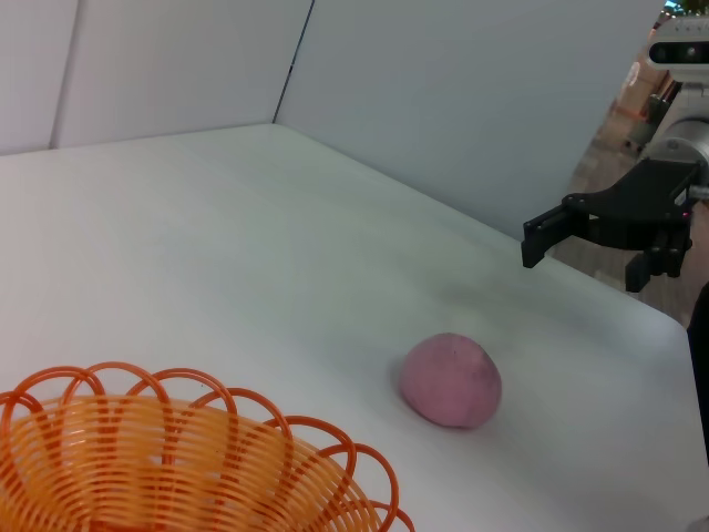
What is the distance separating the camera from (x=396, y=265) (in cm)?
61.5

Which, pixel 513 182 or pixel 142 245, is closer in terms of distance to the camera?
pixel 142 245

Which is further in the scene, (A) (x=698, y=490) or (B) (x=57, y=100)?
(B) (x=57, y=100)

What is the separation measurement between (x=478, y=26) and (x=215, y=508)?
663 millimetres

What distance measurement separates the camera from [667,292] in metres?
2.924

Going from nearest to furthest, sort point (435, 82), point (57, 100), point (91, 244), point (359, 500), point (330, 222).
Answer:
point (359, 500)
point (91, 244)
point (57, 100)
point (330, 222)
point (435, 82)

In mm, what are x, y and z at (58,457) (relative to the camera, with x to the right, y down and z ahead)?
(-114, 74, 268)

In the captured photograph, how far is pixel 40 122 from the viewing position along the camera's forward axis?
1.777 ft

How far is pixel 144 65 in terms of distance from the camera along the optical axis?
612 mm

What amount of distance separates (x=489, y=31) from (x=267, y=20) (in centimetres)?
25.3

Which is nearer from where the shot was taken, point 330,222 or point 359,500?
point 359,500

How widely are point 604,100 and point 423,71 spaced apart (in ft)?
0.690

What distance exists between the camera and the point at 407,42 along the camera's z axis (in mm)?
816

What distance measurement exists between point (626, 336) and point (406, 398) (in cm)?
34.1

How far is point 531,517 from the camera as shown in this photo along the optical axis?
1.211 ft

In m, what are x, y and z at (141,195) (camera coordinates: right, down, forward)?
(-0.167, -0.060, 0.549)

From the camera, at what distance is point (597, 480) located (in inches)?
16.72

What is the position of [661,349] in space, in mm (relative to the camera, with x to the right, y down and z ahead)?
(311, 80, 674)

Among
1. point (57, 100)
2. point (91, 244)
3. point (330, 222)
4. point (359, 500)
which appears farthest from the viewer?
point (330, 222)

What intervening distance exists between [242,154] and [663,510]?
0.518 meters

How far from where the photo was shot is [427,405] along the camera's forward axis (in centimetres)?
40.4

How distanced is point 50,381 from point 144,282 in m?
0.119

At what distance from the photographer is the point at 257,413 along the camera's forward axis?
0.359 meters
